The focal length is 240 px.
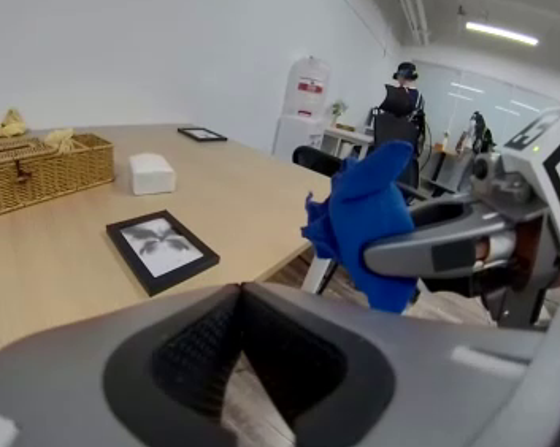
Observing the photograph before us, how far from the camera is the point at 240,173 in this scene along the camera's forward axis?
2.202 feet

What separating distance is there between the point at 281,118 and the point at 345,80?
132.2cm

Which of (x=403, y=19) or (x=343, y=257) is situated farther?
(x=403, y=19)

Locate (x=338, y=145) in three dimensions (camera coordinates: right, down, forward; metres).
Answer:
(0.757, -0.954, 2.890)

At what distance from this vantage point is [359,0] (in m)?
2.081

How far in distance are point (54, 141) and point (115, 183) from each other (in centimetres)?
16.6

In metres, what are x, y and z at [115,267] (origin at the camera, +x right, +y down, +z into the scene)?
(-0.207, 0.065, 0.265)

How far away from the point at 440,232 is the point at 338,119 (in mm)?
2727

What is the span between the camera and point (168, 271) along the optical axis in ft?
0.917

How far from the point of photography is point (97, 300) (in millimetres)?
218

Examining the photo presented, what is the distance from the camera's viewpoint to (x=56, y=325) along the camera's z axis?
0.174 metres

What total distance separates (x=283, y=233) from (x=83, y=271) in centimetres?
32.3

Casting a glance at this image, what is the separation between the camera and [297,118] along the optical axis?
175.3cm

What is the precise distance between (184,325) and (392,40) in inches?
205.53

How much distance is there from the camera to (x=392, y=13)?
309.6 cm

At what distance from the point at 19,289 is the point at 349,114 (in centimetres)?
342.3

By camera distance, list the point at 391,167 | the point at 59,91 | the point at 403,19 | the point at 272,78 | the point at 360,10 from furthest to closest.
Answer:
the point at 403,19 > the point at 360,10 > the point at 272,78 > the point at 59,91 > the point at 391,167

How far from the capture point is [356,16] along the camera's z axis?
7.064ft

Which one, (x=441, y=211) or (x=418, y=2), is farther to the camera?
(x=418, y=2)

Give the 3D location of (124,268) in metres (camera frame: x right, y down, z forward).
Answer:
(-0.195, 0.067, 0.270)

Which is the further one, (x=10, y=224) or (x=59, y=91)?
(x=59, y=91)

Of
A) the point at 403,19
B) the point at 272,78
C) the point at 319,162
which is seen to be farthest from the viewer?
the point at 403,19

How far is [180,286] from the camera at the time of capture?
27.3 centimetres
